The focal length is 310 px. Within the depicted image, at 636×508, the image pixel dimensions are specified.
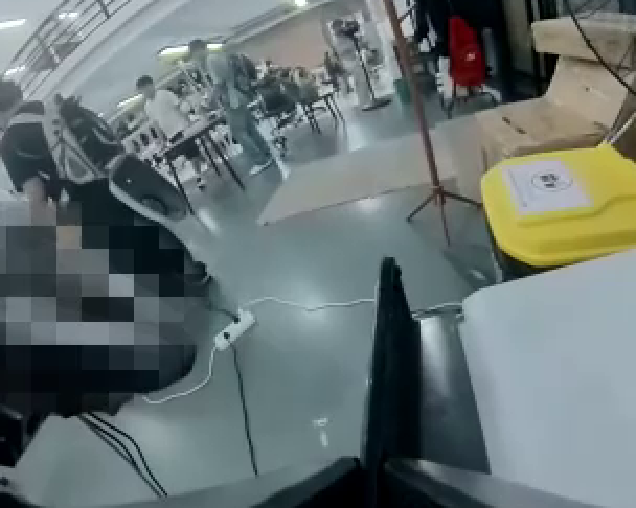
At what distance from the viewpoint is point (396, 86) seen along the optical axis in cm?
385.6

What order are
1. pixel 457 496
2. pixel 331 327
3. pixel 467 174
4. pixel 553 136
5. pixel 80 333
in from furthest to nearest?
1. pixel 467 174
2. pixel 331 327
3. pixel 553 136
4. pixel 80 333
5. pixel 457 496

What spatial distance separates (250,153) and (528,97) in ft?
9.574

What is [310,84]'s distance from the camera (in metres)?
3.882

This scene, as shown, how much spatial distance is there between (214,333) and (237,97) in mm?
2802

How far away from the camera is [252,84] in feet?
11.624

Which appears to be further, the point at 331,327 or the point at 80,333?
the point at 331,327

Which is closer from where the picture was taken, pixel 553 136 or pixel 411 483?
pixel 411 483

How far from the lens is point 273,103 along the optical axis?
12.757 ft

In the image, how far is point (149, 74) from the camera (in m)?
4.249

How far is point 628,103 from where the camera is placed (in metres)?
0.698

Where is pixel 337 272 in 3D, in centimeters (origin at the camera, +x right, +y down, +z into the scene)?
(9.9, 9.3, 159.7)

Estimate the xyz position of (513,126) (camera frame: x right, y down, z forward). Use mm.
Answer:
(719, -516, 1045)

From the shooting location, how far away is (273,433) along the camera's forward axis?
1.033m

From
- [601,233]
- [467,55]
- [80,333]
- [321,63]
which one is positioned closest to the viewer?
[80,333]

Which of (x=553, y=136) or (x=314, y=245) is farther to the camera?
(x=314, y=245)

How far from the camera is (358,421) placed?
93.5 centimetres

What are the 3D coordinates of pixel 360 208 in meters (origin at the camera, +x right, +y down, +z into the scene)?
(0.268, -0.298, 2.018)

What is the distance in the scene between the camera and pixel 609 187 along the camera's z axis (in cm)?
48.0

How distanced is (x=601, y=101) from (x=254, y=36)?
4.263 m

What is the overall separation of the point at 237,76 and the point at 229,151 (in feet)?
2.985

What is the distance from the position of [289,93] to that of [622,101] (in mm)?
3719

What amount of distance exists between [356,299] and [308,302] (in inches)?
10.10
